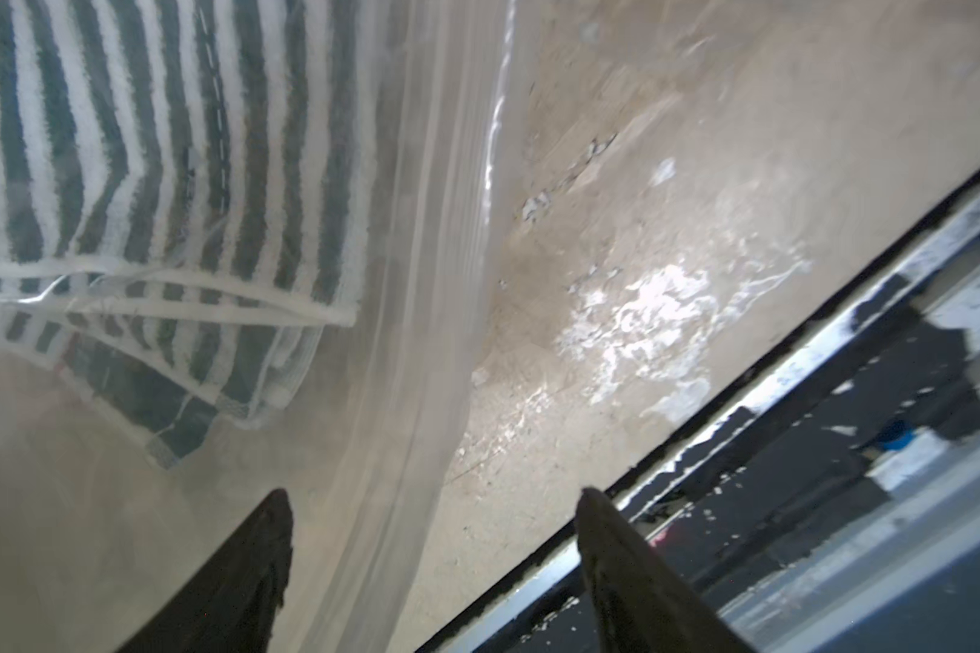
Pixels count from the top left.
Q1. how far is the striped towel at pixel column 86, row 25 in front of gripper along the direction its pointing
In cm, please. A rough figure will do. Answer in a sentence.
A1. In the pointing direction, the distance still to close between the jaws and the striped towel at pixel column 86, row 25 is 10 cm.

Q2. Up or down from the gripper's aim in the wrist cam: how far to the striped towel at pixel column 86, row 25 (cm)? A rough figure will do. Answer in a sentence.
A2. According to the wrist camera, the striped towel at pixel column 86, row 25 sits relative to the claw's center line at 10 cm up.

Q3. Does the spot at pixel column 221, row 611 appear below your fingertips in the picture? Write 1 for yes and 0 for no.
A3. 1.

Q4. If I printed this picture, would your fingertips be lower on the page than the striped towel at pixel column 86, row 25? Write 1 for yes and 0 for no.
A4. 1.

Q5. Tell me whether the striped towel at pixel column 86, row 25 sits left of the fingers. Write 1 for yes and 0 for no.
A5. 1

